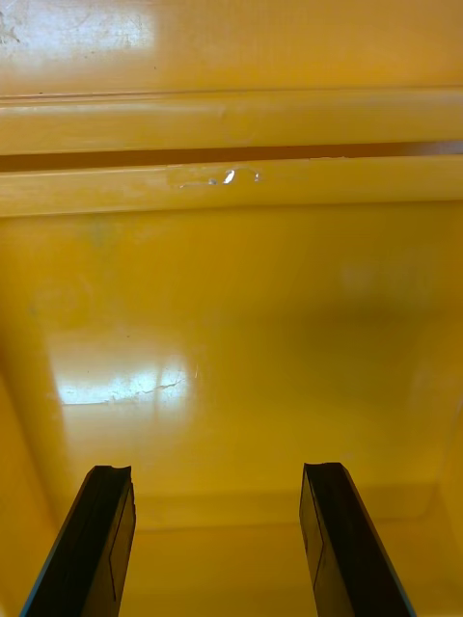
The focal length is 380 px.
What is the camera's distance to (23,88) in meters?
0.170

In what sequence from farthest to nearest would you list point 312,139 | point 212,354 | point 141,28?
point 212,354 → point 141,28 → point 312,139

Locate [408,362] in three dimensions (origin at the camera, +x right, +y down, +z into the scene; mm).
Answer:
(118, 40, 238)

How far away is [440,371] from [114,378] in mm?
209

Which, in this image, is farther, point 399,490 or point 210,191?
point 399,490

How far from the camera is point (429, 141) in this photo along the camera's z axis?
0.401 ft

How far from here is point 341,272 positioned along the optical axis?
0.694 ft

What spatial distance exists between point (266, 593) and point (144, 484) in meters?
0.117

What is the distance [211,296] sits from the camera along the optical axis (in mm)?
217

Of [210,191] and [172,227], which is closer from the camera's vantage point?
[210,191]

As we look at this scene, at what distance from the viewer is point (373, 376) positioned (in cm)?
24.2

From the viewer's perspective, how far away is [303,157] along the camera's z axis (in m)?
0.126

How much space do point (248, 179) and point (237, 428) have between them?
18.5 cm

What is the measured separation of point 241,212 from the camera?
19.7 cm

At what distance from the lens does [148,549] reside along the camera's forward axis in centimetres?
29.6

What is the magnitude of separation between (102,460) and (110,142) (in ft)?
0.753

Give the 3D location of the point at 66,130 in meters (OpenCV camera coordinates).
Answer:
(-0.050, -0.054, 0.120)

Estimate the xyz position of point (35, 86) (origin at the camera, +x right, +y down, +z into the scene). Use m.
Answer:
(-0.085, -0.097, 0.170)

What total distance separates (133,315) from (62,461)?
0.441ft

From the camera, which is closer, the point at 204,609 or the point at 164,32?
the point at 164,32

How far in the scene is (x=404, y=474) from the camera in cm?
28.3

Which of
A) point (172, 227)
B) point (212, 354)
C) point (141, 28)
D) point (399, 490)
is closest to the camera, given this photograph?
point (141, 28)

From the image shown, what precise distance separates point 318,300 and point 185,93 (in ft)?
0.419
